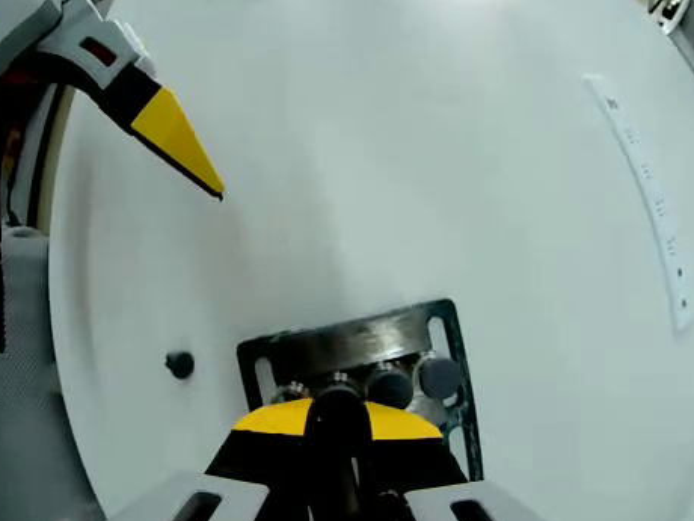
Query: Depth check: is the spot at pixel (80, 286) in front of the vise at (331, 345) from the camera's point of view?
Result: No.
Query: Please determine whether the spot at pixel (441, 296) is closer to the camera than the spot at pixel (377, 425).
Result: No.
Query: I want to know how far the spot at pixel (552, 239) is from the camera.
Result: ~20.4cm.
Query: Guess how far the spot at pixel (127, 413) is from the lens.
Result: ~17.4cm.
Query: The spot at pixel (457, 405) is how far from the camera?
Result: ~17.8cm.
Query: Roughly how far is the spot at pixel (584, 343) from the vise at (331, 345) in the actual scene?
Result: ~19.5cm.
Query: What's the camera depth reading for the spot at pixel (584, 343)?
Result: ~18.9cm.
